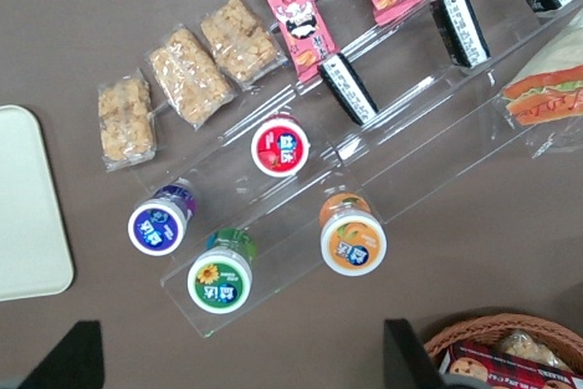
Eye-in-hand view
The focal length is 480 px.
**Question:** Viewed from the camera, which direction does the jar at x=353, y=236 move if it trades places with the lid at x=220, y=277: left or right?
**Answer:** left

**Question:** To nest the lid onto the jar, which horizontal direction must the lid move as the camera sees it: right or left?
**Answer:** right

